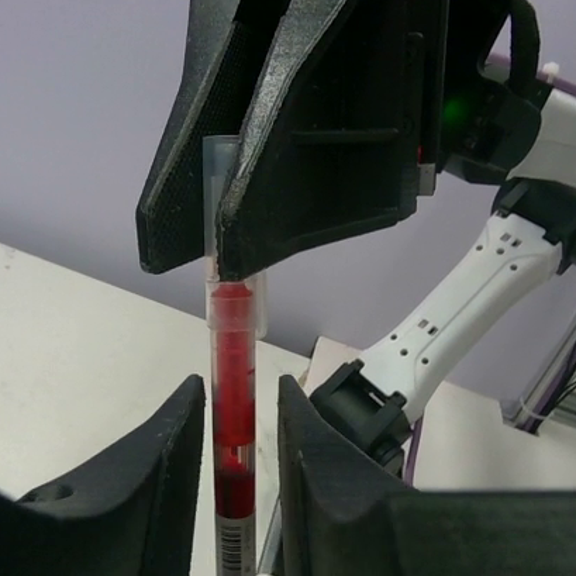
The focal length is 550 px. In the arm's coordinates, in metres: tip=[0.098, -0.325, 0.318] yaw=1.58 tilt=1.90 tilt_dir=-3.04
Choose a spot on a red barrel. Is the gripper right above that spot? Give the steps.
Red barrel: at (231, 404)
Spot straight below the gripper: (236, 414)
Offset right in the image ≈ -0.005 m
Offset up in the image ≈ -0.025 m
Image right, in the arm's axes = (cos(yaw), sin(yaw)) = (cos(1.58), sin(1.58)) = (-0.009, 1.000)
Image up, in the arm's axes = (-sin(yaw), cos(yaw)) = (-1.000, -0.009)
Move = offset right * image right + offset up * image up = -0.005 * (-0.009, 1.000) + (-0.025) * (-1.000, -0.009) = (0.025, -0.005) m
New position = tip + move = (0.098, -0.325) + (0.025, -0.005) = (0.123, -0.330) m
Length of the move = sqrt(0.025^2 + (-0.005)^2) = 0.025 m
Lined up (within 0.02 m)? 0.025 >= 0.02, so no
